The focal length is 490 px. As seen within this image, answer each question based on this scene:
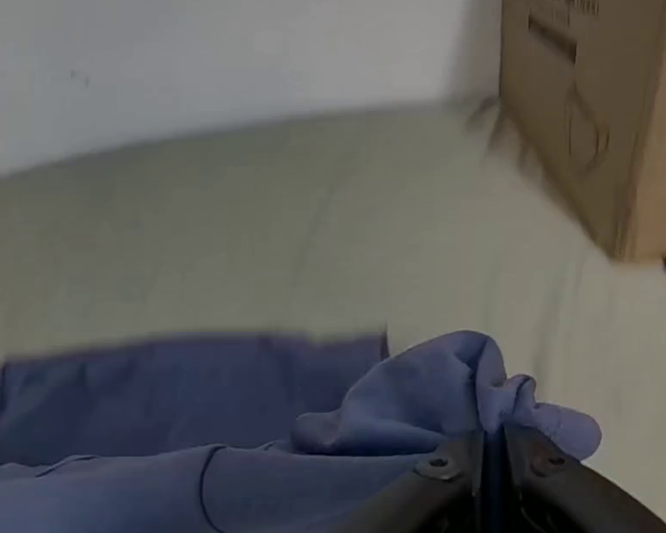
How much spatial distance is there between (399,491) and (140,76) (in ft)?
3.55

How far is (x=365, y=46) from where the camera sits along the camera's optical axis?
933 mm

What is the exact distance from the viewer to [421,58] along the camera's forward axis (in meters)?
0.94

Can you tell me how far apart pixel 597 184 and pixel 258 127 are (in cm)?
68.2

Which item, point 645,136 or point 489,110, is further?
point 489,110

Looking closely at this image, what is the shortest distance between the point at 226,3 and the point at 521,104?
614 millimetres

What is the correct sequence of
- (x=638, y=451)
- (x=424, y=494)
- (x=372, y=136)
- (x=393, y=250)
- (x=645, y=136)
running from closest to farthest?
(x=424, y=494), (x=638, y=451), (x=645, y=136), (x=393, y=250), (x=372, y=136)

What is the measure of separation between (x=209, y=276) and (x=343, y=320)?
0.20 metres

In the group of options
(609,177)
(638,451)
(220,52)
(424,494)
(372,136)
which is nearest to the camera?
(424,494)

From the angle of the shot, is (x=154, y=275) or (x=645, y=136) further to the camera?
(x=154, y=275)

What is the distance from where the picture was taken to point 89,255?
0.71 meters

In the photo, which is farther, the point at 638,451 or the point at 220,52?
the point at 220,52

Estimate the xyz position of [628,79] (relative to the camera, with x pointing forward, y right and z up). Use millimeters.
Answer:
(415, 298, 197)

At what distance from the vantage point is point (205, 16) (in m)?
0.90

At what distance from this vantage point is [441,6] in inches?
34.26

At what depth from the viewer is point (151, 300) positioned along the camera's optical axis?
0.61 m

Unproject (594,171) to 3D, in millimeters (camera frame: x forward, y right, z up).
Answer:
(541, 322, 119)

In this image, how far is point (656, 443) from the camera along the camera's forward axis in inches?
13.18

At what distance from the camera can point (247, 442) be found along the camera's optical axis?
42.9 cm

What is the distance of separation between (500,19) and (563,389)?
0.80 metres

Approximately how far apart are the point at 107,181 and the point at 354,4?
0.59 metres

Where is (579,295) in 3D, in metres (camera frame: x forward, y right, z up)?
(0.485, 0.265, -0.036)

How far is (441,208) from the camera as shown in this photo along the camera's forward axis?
2.150 ft
